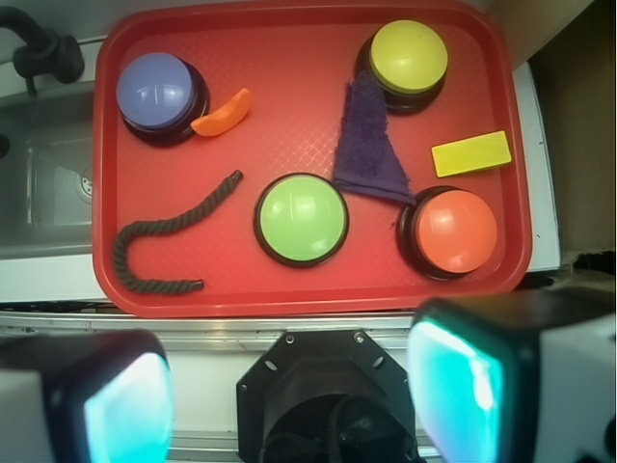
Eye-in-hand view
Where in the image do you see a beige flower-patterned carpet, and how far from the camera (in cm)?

beige flower-patterned carpet not found

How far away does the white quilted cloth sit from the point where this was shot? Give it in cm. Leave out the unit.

not visible

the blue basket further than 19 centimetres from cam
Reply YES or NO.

no blue basket in view

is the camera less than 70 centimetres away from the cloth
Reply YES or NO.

YES

